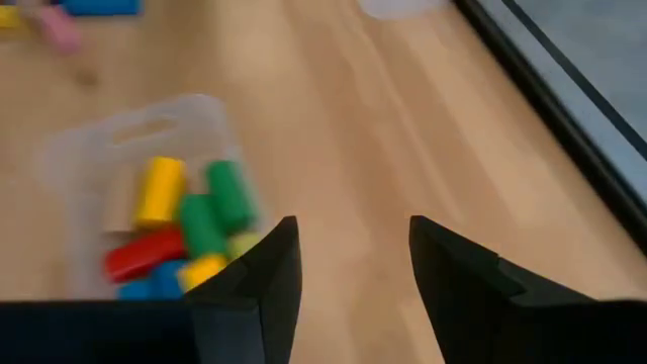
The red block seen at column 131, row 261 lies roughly 0.224m from the fingertips.
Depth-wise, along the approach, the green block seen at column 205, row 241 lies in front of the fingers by 0.134m.
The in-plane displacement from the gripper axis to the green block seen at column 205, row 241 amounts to 0.105m to the left and 0.083m down.
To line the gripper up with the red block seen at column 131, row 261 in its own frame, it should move 0.161m to the left and 0.095m down.
